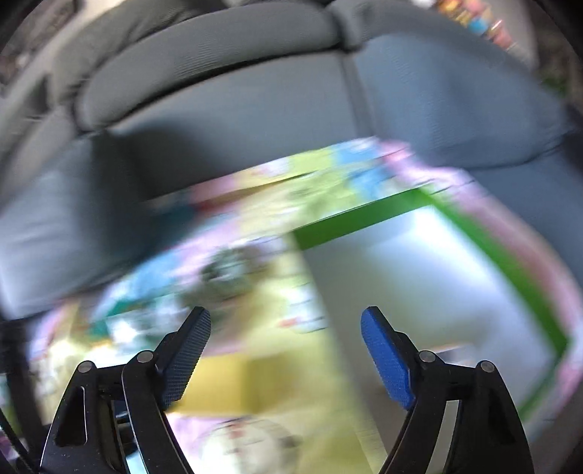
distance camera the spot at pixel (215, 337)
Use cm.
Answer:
About 25.4 cm.
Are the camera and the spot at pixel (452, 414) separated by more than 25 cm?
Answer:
no
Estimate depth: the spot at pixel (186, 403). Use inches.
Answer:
Depth: 6.6 in.
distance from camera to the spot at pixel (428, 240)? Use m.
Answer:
About 0.286 m.
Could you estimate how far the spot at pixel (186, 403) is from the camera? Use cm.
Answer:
It's about 16.7 cm away.
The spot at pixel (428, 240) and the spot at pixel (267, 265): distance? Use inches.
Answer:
Roughly 9.2 in.
